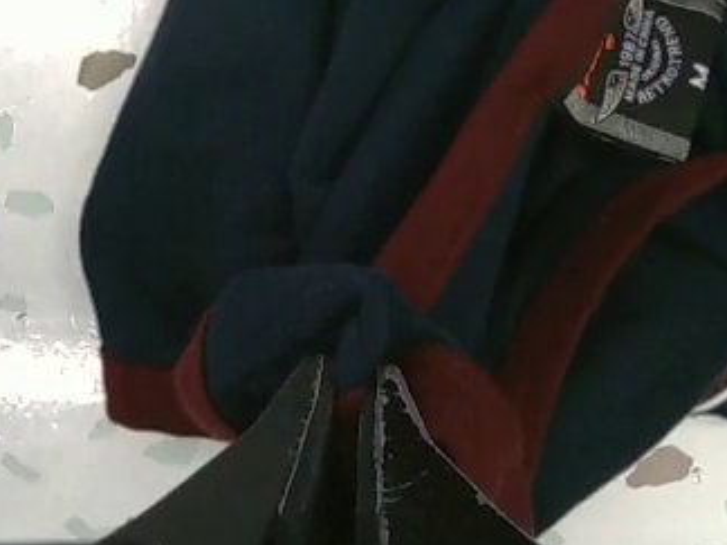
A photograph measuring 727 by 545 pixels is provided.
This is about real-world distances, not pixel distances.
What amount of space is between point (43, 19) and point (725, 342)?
184 mm

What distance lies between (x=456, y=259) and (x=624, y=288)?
4.6 centimetres

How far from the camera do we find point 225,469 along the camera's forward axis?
97mm

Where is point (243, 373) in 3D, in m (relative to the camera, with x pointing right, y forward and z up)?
(-0.022, 0.163, -0.018)

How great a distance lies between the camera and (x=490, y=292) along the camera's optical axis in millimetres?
185

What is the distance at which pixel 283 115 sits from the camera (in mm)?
206

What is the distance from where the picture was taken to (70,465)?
23.6 cm

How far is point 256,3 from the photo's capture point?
206 mm

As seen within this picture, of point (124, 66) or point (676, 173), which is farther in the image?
point (124, 66)

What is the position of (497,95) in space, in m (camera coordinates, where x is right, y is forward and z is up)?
(0.028, 0.181, 0.037)

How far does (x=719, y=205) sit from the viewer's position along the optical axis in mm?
196

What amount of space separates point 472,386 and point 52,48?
138 mm

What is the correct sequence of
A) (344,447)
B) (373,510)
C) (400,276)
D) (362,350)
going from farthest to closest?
(400,276)
(362,350)
(344,447)
(373,510)

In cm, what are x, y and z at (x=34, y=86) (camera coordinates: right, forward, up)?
(-8.3, 22.2, 4.7)

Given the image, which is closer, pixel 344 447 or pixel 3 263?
pixel 344 447

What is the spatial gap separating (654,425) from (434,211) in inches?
2.90

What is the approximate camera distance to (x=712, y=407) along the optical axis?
232 mm

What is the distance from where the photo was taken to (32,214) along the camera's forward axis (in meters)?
0.226

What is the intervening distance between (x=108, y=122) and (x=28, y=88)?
0.070 feet

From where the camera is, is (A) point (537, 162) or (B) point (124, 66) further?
(B) point (124, 66)

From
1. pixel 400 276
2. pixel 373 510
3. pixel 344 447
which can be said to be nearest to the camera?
pixel 373 510

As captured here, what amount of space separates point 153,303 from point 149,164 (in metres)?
0.033

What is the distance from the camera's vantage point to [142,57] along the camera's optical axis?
22.4 cm
